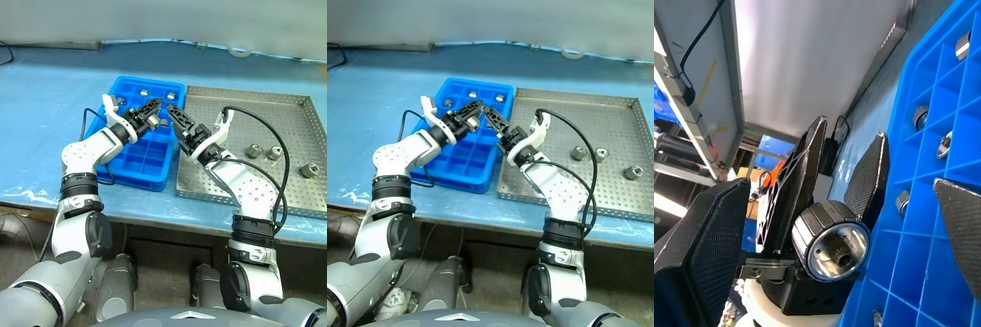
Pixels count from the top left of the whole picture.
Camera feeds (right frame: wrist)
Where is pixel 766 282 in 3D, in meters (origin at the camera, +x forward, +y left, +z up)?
(0.146, 0.028, -0.065)

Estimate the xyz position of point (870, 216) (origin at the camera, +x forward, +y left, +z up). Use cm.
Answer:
(13.6, -2.7, -2.7)

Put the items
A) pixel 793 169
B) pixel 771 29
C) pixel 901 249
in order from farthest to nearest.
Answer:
pixel 771 29 > pixel 901 249 > pixel 793 169

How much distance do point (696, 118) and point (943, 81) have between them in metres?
0.58

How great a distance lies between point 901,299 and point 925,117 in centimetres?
18.9

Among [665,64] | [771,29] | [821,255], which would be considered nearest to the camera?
[821,255]

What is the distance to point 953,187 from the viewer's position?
0.09 metres

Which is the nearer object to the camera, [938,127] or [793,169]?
[793,169]

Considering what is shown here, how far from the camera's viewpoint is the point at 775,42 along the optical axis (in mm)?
821

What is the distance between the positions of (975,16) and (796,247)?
0.26 meters

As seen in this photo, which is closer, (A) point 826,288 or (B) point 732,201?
(B) point 732,201

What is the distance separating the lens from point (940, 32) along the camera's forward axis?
302 millimetres

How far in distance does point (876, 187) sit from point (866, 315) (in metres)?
0.18

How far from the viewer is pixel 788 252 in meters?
0.14

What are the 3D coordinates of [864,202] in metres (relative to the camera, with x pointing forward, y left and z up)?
(0.137, -0.024, -0.020)

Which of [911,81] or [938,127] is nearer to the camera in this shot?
[938,127]

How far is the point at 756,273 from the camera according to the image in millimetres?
139

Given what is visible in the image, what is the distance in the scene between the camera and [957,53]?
259 mm

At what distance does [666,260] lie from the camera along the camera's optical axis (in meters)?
0.06

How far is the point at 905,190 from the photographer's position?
27.8 centimetres

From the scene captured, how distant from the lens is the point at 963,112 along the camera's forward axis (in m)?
0.22

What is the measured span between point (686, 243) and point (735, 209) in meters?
0.03

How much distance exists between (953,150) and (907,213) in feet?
0.23
